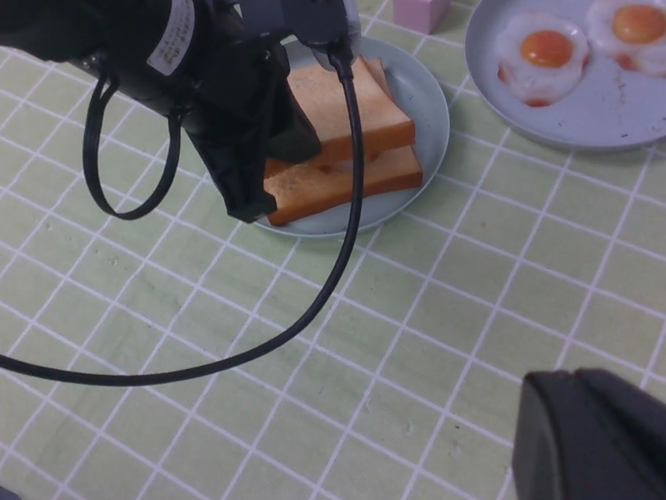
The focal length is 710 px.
the point at [394, 270] depth value	50 cm
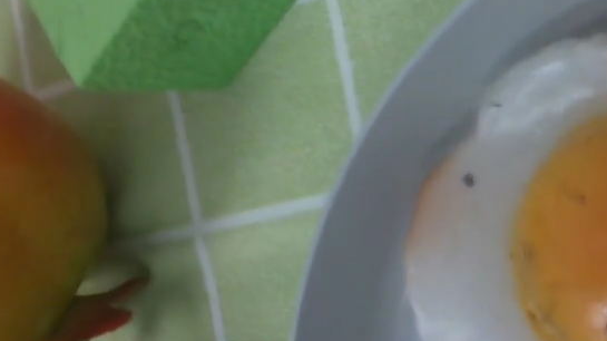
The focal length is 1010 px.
the point at [497, 243] depth value	17 cm
